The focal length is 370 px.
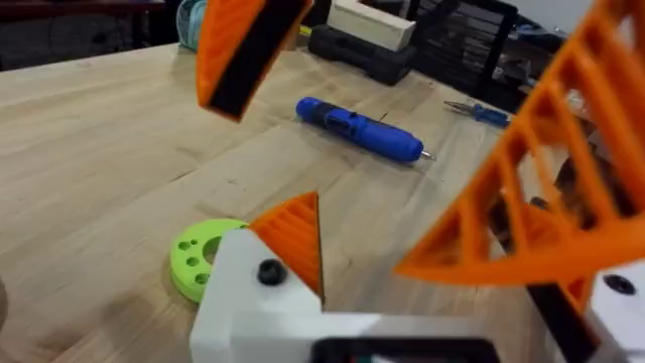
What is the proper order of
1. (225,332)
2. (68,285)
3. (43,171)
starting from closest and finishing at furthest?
(225,332) < (68,285) < (43,171)

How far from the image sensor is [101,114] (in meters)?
0.469

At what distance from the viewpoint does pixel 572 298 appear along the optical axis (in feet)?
0.562

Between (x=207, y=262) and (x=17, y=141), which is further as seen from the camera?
(x=17, y=141)

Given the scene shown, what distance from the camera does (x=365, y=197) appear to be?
0.467 m

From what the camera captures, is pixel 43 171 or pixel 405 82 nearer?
pixel 43 171

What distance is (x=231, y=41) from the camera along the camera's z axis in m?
0.164

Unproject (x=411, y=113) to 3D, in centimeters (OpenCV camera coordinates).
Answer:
(18.1, -14.1, 72.1)

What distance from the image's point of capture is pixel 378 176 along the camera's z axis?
51.3 cm

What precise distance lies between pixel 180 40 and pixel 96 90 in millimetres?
235

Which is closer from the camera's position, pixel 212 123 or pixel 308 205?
pixel 308 205

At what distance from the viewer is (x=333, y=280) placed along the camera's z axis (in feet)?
1.147

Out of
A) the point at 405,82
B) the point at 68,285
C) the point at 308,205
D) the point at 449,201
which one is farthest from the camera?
the point at 405,82

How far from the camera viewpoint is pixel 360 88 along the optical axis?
76.3cm

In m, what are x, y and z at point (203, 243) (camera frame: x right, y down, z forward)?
(-0.103, 0.051, 0.323)

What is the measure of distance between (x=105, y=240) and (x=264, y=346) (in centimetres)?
27.5

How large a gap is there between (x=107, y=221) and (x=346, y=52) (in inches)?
25.58

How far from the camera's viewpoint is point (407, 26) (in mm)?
836

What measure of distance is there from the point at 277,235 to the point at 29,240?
26.9 cm

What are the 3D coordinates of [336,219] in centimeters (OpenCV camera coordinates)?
(1.9, 3.9, 42.0)

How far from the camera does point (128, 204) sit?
36.3cm

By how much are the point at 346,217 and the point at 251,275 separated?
30.0 cm

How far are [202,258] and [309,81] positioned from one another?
1.642 feet
